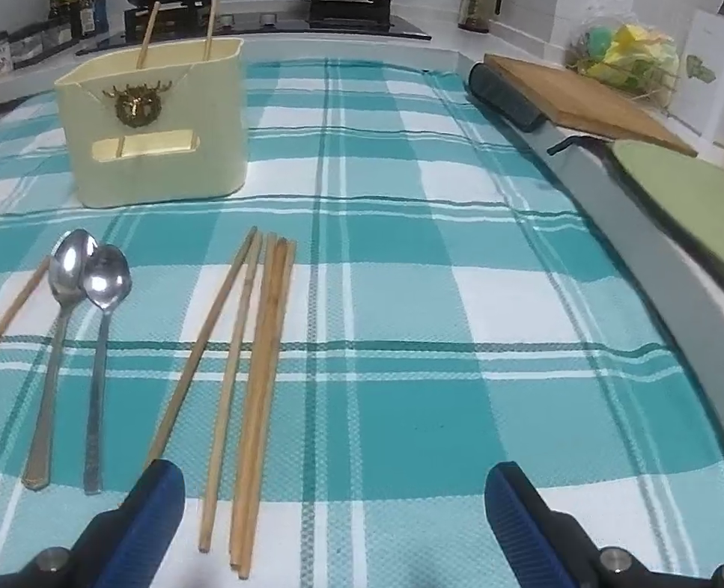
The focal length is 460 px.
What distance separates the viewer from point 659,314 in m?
0.303

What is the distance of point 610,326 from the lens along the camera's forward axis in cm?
29.5

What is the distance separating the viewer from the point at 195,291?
0.947 ft

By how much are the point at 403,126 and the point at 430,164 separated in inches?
4.48

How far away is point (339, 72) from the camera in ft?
2.415

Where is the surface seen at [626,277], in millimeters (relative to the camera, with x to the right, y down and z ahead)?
(221, -18, 340)

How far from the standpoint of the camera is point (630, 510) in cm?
18.7

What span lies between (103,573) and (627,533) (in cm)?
22.4

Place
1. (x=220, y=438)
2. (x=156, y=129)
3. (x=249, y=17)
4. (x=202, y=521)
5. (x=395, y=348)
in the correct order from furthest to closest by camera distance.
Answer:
1. (x=249, y=17)
2. (x=156, y=129)
3. (x=395, y=348)
4. (x=220, y=438)
5. (x=202, y=521)

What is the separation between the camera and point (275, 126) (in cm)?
52.0

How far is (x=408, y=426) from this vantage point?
0.223 metres

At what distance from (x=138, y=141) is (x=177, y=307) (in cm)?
16.3

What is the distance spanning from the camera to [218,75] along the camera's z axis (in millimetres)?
318

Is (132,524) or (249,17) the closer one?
(132,524)

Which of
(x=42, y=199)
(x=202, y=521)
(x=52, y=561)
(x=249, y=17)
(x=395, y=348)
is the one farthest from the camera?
(x=249, y=17)

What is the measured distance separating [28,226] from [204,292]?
0.731 feet

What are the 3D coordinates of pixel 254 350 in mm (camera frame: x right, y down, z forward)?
(-60, 31, 252)

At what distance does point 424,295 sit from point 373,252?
55mm

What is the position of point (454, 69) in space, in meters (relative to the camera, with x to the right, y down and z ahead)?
(0.177, -0.425, 0.782)

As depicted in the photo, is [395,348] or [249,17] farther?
[249,17]

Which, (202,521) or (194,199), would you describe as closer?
(202,521)

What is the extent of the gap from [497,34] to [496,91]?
0.659 m

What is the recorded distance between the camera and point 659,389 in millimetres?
251
